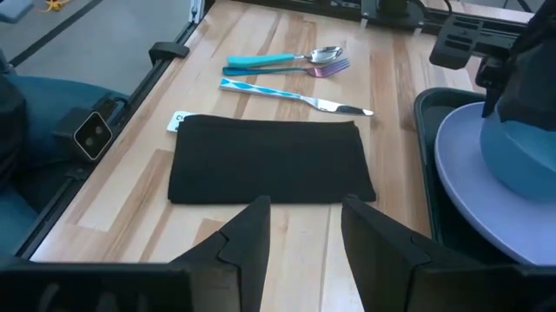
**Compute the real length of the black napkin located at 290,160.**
0.231 m.

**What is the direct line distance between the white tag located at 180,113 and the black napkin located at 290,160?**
0.165 m.

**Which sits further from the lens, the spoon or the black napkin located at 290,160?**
The spoon.

